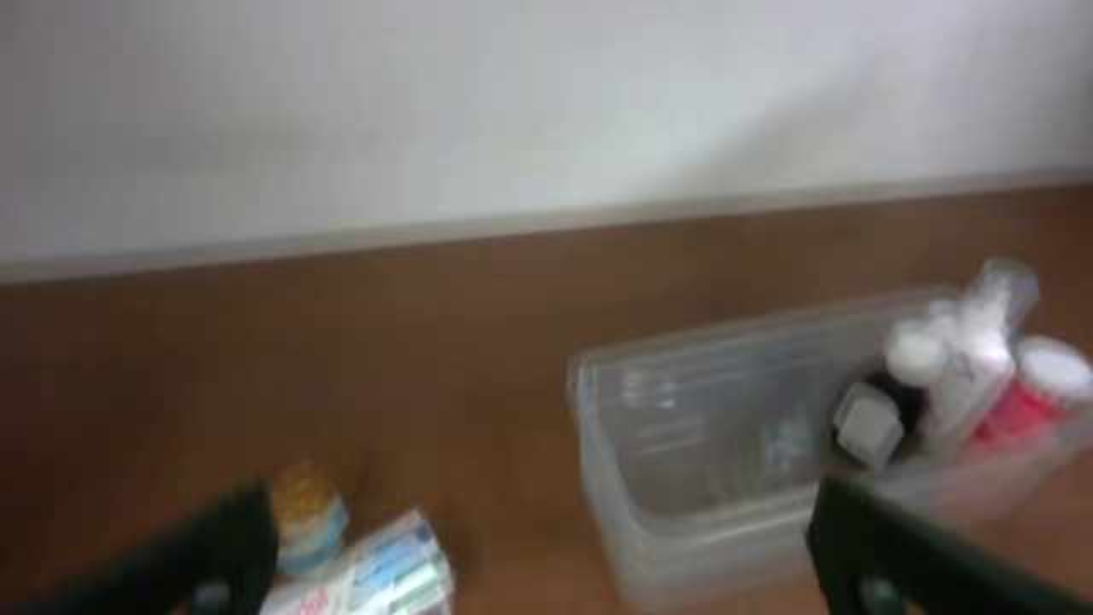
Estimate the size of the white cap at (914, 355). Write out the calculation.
True size ≈ 3.9 cm
Endpoints: (904, 381), (926, 327)
Size in pixels = √((926 - 904)² + (381 - 327)²) = 58 px
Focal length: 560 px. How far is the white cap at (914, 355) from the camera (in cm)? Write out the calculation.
Distance = focal length · true size / size in pixels = 560 · 3.9 / 58 = 37.7 cm
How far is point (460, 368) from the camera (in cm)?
50.5
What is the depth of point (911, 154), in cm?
73.2
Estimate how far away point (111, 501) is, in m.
0.40
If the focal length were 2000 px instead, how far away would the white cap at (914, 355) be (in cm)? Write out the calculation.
Distance = focal length · true size / size in pixels = 2000 · 3.9 / 58 = 134.5 cm
